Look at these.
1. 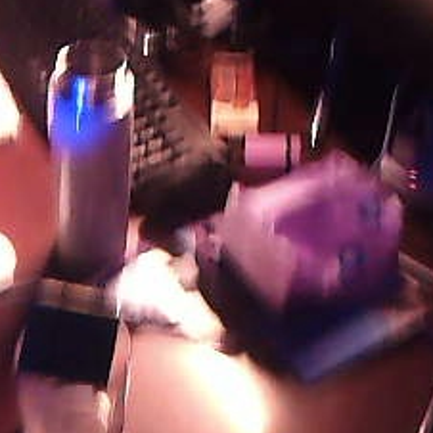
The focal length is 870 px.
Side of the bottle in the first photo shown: left.
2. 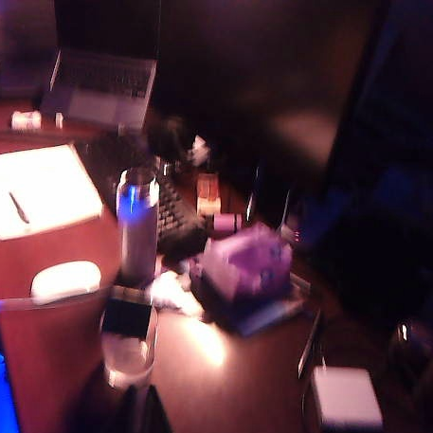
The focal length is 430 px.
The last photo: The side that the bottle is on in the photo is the left.
